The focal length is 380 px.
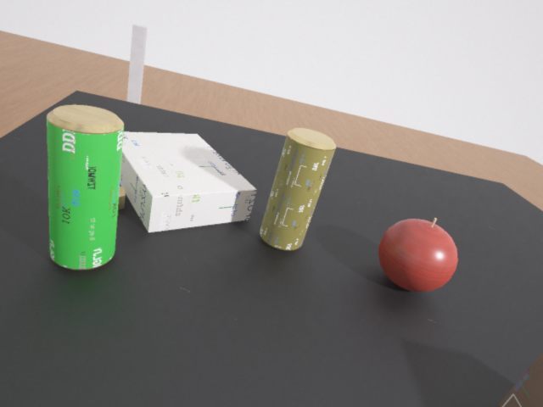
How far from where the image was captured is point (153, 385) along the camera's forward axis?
255 mm

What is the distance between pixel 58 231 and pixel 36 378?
0.114 metres

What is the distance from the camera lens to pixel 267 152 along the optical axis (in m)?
0.714

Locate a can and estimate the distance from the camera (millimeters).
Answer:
(83, 184), 287 millimeters

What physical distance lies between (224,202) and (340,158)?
415mm

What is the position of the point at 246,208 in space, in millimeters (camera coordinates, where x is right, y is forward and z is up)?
(-31, 463, -6)

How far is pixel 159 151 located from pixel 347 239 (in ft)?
0.887

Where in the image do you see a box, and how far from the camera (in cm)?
[181, 182], 42.3 cm

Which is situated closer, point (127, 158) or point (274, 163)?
point (127, 158)

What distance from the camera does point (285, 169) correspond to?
0.394 meters

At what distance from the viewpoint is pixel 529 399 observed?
11.29 inches

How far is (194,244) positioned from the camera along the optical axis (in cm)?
40.4

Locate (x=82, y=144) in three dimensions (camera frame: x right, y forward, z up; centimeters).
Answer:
(-13.7, 27.2, 4.3)

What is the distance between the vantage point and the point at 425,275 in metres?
0.389

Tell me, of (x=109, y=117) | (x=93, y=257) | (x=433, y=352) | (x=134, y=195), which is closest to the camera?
(x=109, y=117)

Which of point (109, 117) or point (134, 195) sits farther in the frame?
point (134, 195)

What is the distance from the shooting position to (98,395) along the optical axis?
240mm

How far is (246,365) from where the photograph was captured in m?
0.288

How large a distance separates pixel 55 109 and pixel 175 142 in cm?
24.5
